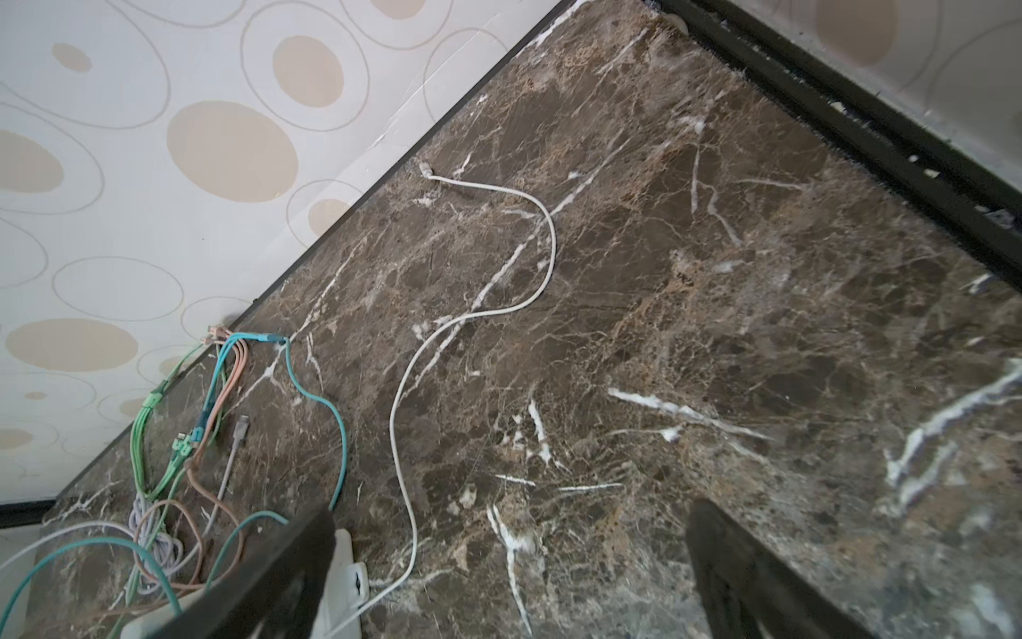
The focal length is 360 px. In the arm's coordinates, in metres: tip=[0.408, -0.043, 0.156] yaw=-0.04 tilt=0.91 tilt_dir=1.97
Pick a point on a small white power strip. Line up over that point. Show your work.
Small white power strip: pixel (346, 589)
Spot straight below the gripper: (620, 478)
Offset right in the picture ≈ -0.208 m
Offset up in the picture ≈ -0.078 m
Picture right, in the arm's axes = (cos(yaw), sin(yaw)) = (cos(-0.04), sin(-0.04)) = (0.999, -0.040)
Picture up, in the arm's axes = (-sin(yaw), cos(yaw)) = (0.040, 0.999)
Move = offset right × picture right + offset up × picture up = -0.208 × (0.999, -0.040) + (-0.078) × (0.040, 0.999) = (-0.211, -0.070) m
Target = tip + move = (0.408, -0.043) + (-0.211, -0.070) = (0.197, -0.113) m
Distance to move = √((-0.211)² + (-0.070)²) = 0.222 m
Lined up to begin with (within 0.02 m)? 0.222 ≥ 0.02, so no
